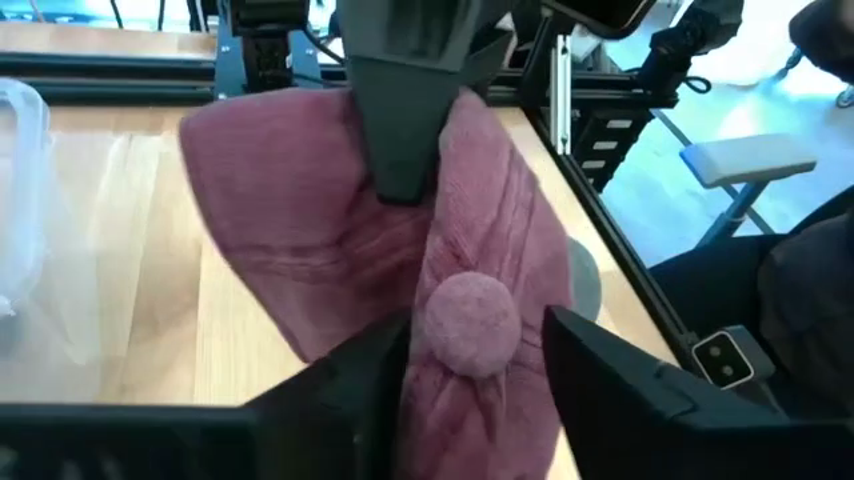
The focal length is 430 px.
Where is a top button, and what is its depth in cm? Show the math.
Position in the image: (466, 318)
Endpoints: (430, 298), (516, 350)
Size in pixels = sqrt((516 - 430)**2 + (350 - 298)**2) = 100 px
Real size ~ 2.2 cm
Distance = focal length * real size / size in pixels = 430 * 2.2 / 100 = 9.5 cm
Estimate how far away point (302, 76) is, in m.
0.538
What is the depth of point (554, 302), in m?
0.109
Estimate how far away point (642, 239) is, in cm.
162.0
